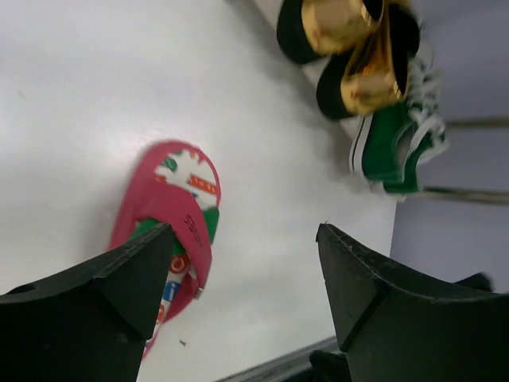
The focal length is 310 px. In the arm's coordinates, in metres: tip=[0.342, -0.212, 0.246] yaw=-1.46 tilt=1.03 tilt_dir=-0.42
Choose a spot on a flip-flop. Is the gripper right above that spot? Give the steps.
Flip-flop: pixel (173, 190)
Spot straight below the gripper: (110, 202)
Error right in the picture ≈ 0.042 m
Error up in the picture ≈ 0.013 m
Picture right, in the arm's axes = (cos(yaw), sin(yaw)) = (cos(-1.46), sin(-1.46)) = (0.111, -0.994)
Picture up, in the arm's axes = (-sin(yaw), cos(yaw)) = (0.994, 0.111)
Move = error right * picture right + error up * picture up = 0.042 * (0.111, -0.994) + 0.013 * (0.994, 0.111) = (0.018, -0.040) m
Goal = tip + move = (0.342, -0.212) + (0.018, -0.040) = (0.360, -0.252) m
Length of the move = sqrt(0.018^2 + (-0.040)^2) = 0.044 m
Lined up (within 0.02 m)? 0.044 >= 0.02, so no
